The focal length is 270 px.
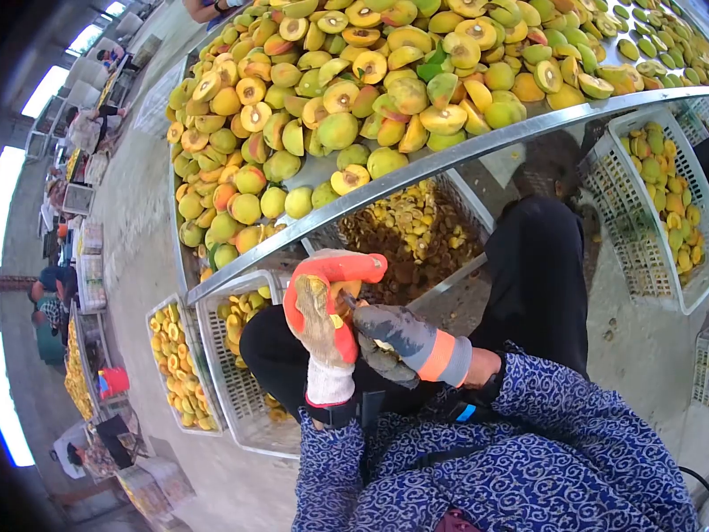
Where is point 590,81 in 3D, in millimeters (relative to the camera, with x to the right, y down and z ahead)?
(376, -319, 240)

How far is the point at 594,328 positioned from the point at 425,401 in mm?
654

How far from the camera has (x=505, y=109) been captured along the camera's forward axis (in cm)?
30.6

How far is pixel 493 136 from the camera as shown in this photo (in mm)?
320

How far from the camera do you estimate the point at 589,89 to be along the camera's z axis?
9.62 inches

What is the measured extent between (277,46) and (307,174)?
0.265 metres

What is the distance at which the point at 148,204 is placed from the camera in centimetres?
135.4

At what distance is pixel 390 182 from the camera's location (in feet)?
1.220

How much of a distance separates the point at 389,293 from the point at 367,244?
0.525 feet

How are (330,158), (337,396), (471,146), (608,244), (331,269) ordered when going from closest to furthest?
(331,269)
(337,396)
(471,146)
(330,158)
(608,244)

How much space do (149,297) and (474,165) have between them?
1830 mm

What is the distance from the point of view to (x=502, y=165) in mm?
702

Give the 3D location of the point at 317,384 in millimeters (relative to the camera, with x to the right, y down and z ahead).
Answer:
(-45, 135, 293)

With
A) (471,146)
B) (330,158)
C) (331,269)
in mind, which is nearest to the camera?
(331,269)

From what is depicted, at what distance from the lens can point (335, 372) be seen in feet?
0.958

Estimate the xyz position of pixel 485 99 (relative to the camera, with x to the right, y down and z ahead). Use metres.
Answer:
(0.189, -0.257, 0.323)

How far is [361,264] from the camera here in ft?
0.836

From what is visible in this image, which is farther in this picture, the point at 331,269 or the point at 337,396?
the point at 337,396

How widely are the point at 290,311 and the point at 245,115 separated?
0.384 meters

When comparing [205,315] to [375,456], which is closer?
[375,456]

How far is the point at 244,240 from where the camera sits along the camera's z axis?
1.612 ft

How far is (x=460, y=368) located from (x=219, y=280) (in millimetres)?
439
